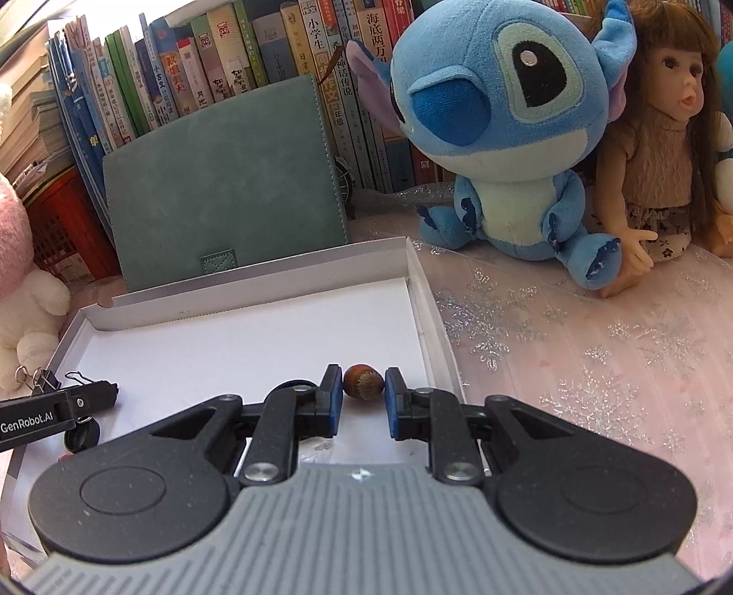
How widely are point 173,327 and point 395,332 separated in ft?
0.567

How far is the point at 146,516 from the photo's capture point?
3.8cm

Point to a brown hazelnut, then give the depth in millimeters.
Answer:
(363, 382), 153 millimeters

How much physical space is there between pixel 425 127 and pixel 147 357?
248mm

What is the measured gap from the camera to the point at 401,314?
0.209 m

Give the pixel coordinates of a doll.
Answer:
[655,137]

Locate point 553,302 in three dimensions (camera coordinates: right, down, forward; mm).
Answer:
(122, 7, 195)

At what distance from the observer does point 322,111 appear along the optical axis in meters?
0.230

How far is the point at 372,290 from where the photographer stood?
228 millimetres

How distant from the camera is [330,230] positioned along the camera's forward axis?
0.249 metres

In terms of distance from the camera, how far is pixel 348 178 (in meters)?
0.308

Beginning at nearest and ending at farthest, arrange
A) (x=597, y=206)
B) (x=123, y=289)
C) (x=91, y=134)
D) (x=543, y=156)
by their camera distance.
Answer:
(x=543, y=156)
(x=597, y=206)
(x=91, y=134)
(x=123, y=289)

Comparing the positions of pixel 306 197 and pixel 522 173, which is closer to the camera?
pixel 522 173

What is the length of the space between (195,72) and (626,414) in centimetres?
40.6

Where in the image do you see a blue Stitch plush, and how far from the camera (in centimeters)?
(504, 137), 15.1 centimeters

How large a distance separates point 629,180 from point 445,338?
0.199 metres

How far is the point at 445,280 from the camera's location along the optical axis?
0.747ft

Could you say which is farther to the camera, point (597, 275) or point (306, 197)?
point (306, 197)

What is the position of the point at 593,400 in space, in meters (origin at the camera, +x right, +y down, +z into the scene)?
(0.120, 0.057, 0.143)

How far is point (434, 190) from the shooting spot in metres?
0.276
